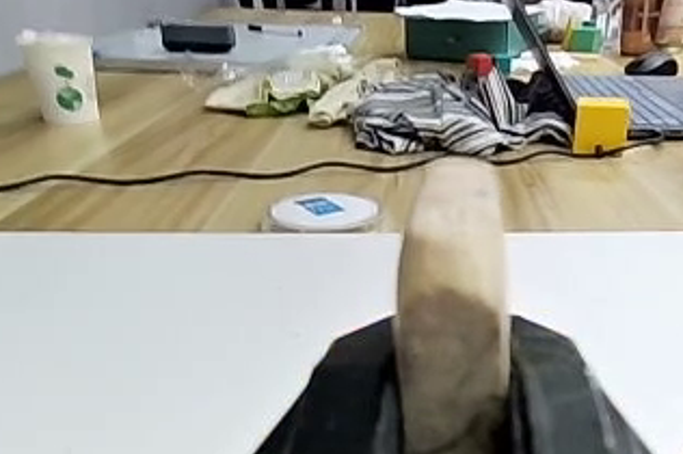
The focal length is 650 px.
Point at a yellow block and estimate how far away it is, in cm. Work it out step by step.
Location: (601, 115)
Endpoints: (601, 98), (601, 152)
Size in pixels = 152 − 98 = 54 px
Real size ≈ 4.3 cm
Distance from the camera = focal length × real size / size in pixels = 650 × 4.3 / 54 = 51.8 cm
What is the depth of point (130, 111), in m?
0.59
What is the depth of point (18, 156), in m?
0.48
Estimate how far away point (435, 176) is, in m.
0.09
